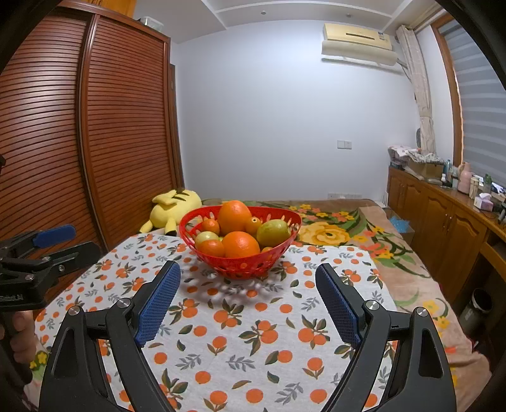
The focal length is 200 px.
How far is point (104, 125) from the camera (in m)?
0.690
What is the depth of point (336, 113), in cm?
175.0
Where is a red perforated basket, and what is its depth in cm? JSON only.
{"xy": [239, 268], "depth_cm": 30.3}
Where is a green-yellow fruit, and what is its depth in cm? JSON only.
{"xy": [274, 230], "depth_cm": 35.6}
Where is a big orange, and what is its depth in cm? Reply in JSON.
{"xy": [234, 213], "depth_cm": 41.7}
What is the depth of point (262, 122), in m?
1.979
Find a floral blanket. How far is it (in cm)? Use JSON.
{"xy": [360, 223], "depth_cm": 107.8}
